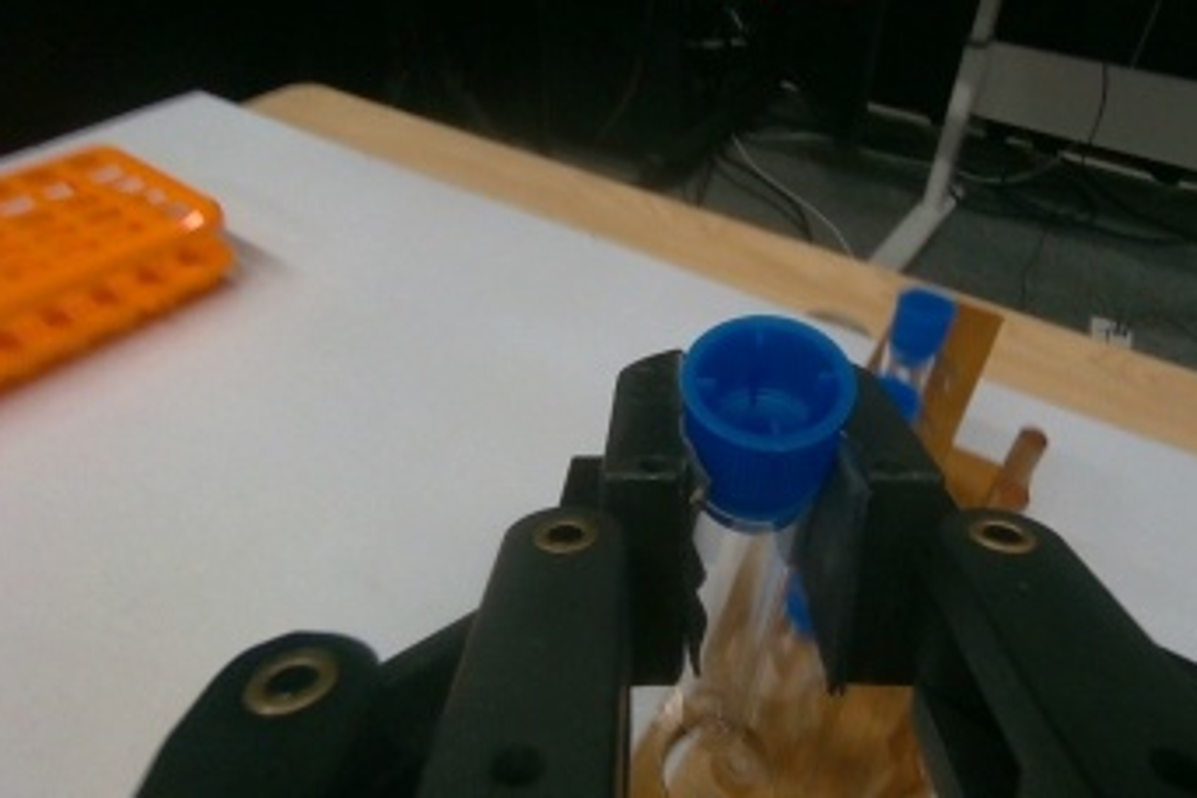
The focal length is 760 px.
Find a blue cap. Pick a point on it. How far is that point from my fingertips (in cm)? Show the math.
Where the fingertips would meet: pixel (723, 421), depth ≈ 11.2 cm
Blue cap: pixel (764, 372), depth ≈ 8.7 cm
Ahead = object depth − fingertip depth = 8.7 − 11.2 = -2.5 cm
Right of the fingertips ≈ 0.3 cm
Down from the fingertips ≈ -0.7 cm
Total distance = √(ahead² + right² + down²) = √((-2.5)² + 0.3² + (-0.7)²) = 2.6 cm
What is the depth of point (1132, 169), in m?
1.88
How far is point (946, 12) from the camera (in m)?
1.89
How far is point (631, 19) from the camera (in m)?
1.50
